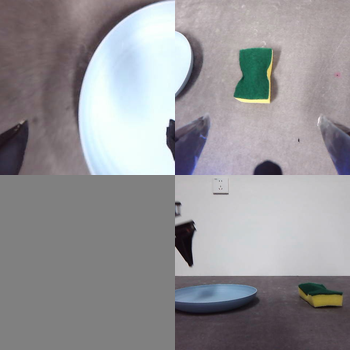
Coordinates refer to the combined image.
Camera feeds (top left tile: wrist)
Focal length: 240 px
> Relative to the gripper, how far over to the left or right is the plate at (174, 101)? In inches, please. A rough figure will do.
Close to 3 in right.
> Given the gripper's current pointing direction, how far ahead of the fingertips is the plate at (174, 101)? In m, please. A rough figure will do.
0.10 m along the approach axis.
